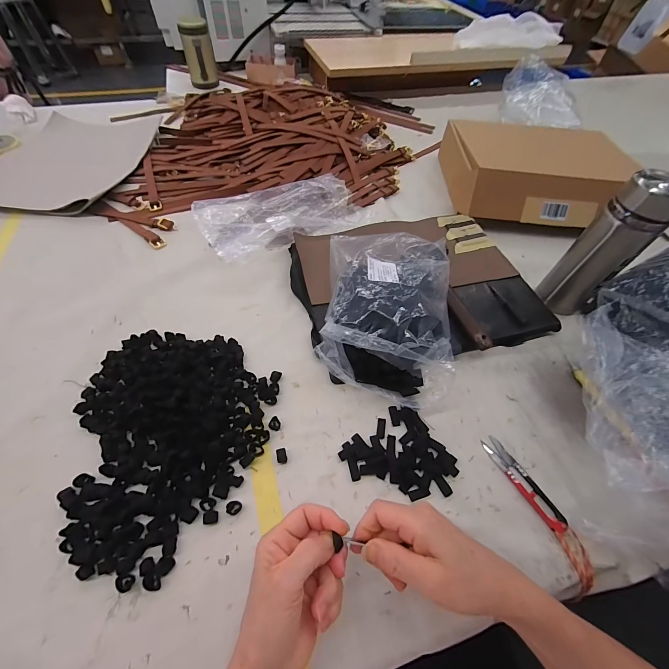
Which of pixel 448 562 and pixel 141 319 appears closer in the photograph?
pixel 448 562

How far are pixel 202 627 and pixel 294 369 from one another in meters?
0.259

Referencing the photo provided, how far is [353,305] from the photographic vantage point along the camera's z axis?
0.369m

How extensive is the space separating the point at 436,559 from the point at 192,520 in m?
0.231

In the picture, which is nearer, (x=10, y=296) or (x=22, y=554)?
(x=22, y=554)

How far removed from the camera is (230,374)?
0.397 meters

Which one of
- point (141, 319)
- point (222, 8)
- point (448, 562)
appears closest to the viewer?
point (448, 562)

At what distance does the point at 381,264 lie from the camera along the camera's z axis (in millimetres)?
424

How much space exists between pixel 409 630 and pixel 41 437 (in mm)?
423

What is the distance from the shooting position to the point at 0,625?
260 millimetres

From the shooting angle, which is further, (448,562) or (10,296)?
(10,296)

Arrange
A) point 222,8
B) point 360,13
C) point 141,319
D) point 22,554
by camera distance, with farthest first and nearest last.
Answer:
1. point 360,13
2. point 222,8
3. point 141,319
4. point 22,554

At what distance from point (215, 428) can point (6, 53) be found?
1671mm

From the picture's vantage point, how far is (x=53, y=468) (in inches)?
12.90

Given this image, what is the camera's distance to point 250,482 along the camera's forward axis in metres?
0.332

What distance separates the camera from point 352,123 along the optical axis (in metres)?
0.751

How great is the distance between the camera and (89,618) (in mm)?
266

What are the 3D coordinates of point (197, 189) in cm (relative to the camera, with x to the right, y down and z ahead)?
(-27.9, -29.6, 63.5)

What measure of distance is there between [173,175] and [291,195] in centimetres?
27.7

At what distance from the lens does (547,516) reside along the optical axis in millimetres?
325

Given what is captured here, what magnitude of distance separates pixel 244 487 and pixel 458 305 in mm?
360

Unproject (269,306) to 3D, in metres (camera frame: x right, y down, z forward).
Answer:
(-0.099, -0.042, 0.471)

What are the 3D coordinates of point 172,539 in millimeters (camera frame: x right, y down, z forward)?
(-155, 195, 298)
